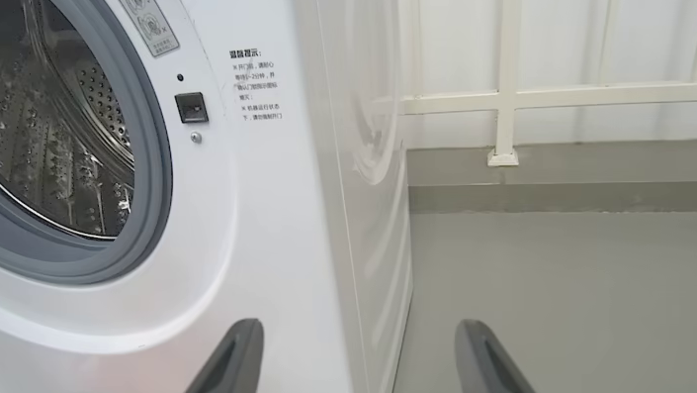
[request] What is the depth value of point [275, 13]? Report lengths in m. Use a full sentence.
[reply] Point [275, 13] has a depth from the camera of 0.297m.
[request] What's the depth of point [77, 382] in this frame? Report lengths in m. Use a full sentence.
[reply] The camera's distance to point [77, 382] comes out to 0.507m.
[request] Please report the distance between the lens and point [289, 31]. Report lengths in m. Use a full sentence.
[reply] The depth of point [289, 31] is 0.300m.
